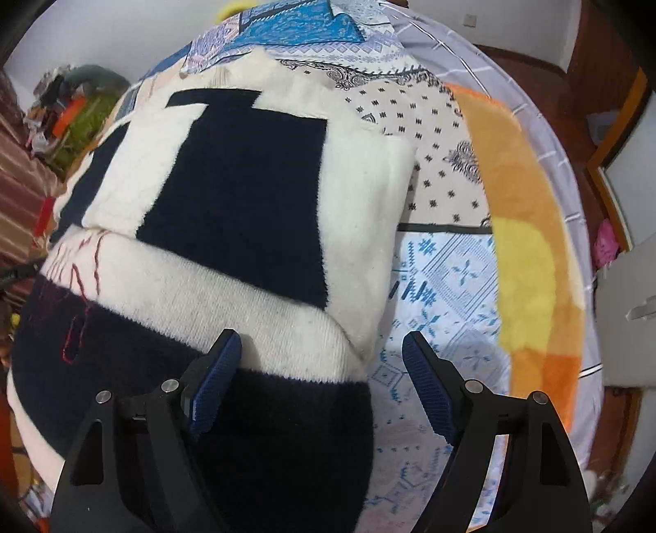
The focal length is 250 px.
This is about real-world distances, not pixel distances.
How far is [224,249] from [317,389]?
8.1 cm

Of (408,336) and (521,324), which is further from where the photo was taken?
(521,324)

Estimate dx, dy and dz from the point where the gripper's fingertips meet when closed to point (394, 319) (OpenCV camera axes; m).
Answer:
(0.049, -0.005, 0.035)

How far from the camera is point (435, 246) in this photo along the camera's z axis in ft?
0.577

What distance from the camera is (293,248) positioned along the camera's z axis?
13.3 centimetres

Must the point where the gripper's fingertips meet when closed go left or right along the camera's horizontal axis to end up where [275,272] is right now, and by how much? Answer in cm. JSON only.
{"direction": "left", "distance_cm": 2.4}

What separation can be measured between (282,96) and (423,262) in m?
0.191

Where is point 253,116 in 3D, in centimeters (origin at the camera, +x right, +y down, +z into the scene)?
(-5.2, -12.2, 16.6)

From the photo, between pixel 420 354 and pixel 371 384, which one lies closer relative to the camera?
pixel 420 354

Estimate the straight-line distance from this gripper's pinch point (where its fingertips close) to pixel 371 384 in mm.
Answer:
39

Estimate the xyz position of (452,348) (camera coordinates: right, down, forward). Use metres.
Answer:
(0.089, 0.051, 0.148)

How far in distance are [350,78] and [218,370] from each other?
11.62 inches

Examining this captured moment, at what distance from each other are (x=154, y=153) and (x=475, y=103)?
0.319 metres

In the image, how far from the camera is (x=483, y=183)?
0.582ft

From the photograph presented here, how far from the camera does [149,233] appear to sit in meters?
0.120

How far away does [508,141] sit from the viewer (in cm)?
17.9

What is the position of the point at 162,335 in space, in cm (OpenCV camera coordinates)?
(-7.0, 2.8, 9.3)

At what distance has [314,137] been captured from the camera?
168 mm

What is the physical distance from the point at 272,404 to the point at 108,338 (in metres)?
0.083

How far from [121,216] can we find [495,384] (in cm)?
28.1

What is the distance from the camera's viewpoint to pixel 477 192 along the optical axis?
7.00 inches

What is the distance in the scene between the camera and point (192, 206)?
13.0 centimetres

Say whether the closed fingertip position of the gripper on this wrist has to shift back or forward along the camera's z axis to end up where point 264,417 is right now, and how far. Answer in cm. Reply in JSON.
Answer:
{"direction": "back", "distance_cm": 3.8}

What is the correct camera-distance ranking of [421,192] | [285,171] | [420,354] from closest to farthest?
1. [420,354]
2. [285,171]
3. [421,192]

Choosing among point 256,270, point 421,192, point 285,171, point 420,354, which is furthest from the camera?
point 421,192

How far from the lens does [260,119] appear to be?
16.5cm

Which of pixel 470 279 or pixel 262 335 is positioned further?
pixel 470 279
